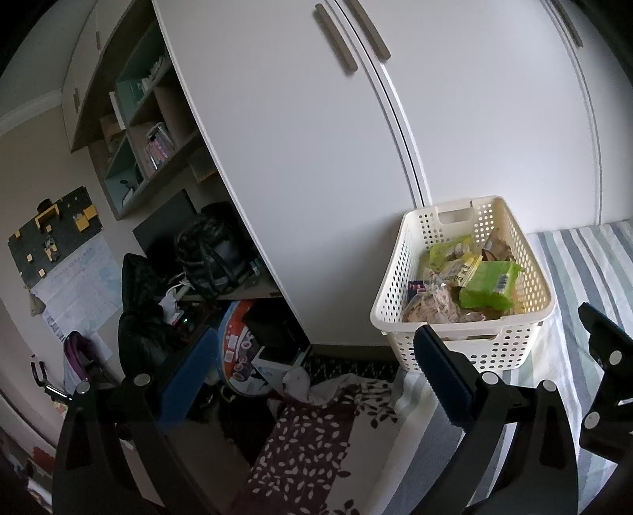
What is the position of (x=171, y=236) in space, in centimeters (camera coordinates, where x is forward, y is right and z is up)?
(116.2, -76.6, 12.2)

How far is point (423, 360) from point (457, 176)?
0.394m

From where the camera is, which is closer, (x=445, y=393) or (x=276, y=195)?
(x=445, y=393)

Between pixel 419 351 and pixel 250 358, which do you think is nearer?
pixel 419 351

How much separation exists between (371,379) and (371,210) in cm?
51.2

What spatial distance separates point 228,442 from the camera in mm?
905

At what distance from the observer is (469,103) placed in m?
0.285

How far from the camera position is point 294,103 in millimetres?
408

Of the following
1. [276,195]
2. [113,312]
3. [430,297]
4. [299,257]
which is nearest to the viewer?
[430,297]

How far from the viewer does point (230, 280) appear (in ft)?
2.953

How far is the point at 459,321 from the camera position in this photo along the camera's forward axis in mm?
217

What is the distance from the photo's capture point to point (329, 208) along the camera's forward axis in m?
0.514

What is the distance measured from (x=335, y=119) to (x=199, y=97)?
1.173 feet

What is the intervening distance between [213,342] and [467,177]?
0.450m

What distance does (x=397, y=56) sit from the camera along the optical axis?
0.287 meters

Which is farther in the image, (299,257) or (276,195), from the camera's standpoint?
(299,257)

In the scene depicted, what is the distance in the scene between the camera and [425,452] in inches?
5.41

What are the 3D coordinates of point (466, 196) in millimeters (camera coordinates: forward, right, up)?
(377, 280, 115)

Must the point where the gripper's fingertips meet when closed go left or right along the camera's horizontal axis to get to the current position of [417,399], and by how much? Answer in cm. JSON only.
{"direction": "right", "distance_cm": 10.8}

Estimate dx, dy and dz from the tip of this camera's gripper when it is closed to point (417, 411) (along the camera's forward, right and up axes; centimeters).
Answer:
(5.7, 10.0, -11.1)

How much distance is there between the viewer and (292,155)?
477 mm

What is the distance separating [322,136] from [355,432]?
72.8cm

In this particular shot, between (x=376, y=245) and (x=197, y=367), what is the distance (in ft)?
1.564

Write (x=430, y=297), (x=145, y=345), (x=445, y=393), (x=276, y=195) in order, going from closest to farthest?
(x=445, y=393), (x=430, y=297), (x=276, y=195), (x=145, y=345)

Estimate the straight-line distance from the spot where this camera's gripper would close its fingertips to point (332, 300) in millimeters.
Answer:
547

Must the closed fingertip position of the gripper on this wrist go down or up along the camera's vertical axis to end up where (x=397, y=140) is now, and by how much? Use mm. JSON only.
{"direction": "up", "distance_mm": 243}

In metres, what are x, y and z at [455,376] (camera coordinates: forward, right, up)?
(0.068, 0.049, -0.040)
